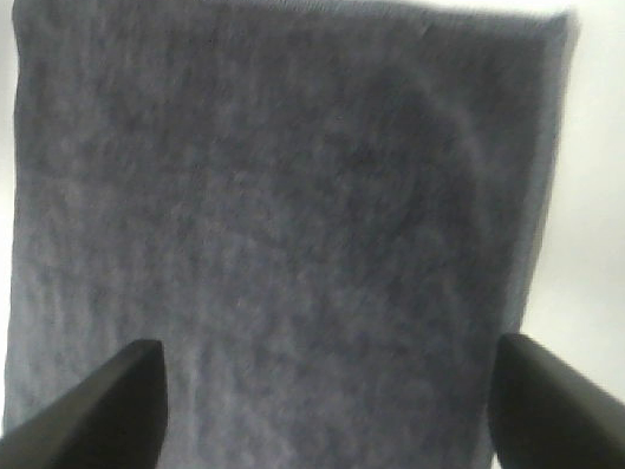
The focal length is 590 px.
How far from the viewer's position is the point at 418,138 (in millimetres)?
215

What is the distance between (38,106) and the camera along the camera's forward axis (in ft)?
1.137

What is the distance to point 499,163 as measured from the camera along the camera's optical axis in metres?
0.197

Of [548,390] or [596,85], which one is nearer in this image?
[548,390]

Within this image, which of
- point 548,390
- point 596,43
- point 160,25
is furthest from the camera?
point 160,25

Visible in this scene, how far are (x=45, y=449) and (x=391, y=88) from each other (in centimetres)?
17.6

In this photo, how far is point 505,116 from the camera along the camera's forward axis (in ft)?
0.637

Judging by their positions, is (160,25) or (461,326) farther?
(160,25)

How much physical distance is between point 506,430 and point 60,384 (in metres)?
0.317

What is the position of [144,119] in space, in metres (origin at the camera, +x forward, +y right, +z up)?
(0.307, -0.086, 0.059)

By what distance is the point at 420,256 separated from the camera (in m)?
0.219

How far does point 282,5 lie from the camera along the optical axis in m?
0.247

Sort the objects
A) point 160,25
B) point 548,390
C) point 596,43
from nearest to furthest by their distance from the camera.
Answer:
point 548,390, point 596,43, point 160,25

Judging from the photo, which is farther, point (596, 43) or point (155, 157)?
point (155, 157)

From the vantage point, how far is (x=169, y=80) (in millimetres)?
295

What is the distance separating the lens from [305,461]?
0.249 meters

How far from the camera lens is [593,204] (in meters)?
0.182

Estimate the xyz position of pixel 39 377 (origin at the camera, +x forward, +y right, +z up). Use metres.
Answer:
(0.373, -0.168, -0.088)

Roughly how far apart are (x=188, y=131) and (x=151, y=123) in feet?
0.087

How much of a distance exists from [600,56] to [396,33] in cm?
7.1

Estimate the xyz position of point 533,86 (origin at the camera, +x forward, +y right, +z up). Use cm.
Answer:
(18.8, 7.1, 4.7)

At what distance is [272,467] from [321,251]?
3.85 inches

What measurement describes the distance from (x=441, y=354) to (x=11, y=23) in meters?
0.312
